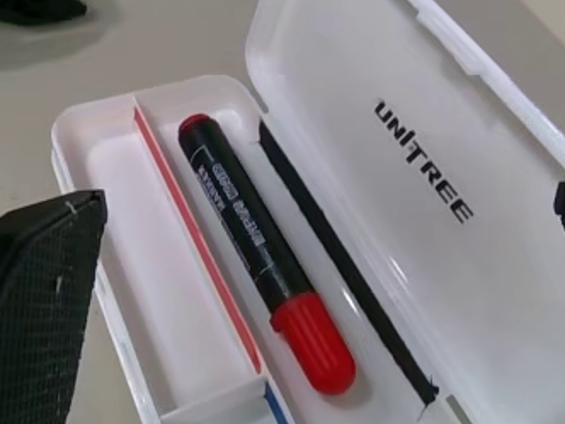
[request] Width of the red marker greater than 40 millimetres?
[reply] nope
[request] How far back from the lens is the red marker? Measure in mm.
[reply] approximately 223 millimetres
